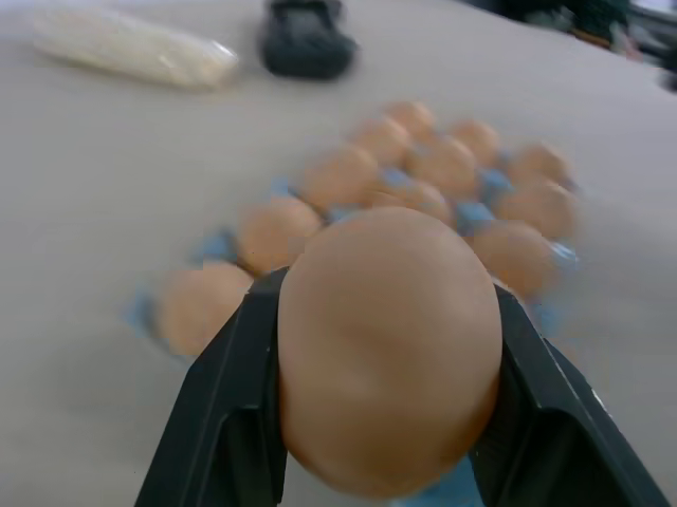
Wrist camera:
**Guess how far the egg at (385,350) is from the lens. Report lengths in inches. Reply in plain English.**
Roughly 2.4 in.

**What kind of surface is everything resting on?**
A plain, pale tabletop

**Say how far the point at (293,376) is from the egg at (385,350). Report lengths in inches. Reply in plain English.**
That's roughly 0.6 in.

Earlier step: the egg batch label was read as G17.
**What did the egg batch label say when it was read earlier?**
The egg batch label was read as G17.

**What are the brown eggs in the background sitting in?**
A blue egg carton

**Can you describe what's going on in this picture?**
A gripper with two black fingers is holding a brown egg close to the camera. Behind it, more brown eggs sit in a blue carton on a pale surface. Farther back are a blurry dark object and a long, pale item that looks wrapped in clear plastic.

